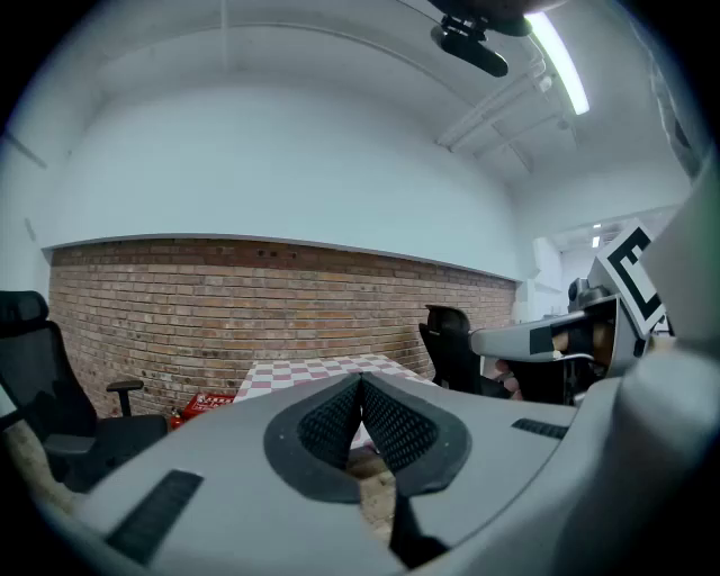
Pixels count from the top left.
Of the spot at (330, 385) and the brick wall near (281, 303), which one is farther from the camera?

the brick wall near (281, 303)

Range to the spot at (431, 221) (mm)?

1239mm

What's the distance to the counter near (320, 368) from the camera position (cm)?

83.5cm

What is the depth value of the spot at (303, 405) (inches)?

2.6in

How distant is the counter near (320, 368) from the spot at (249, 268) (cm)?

67.8cm

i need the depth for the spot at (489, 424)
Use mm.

45mm

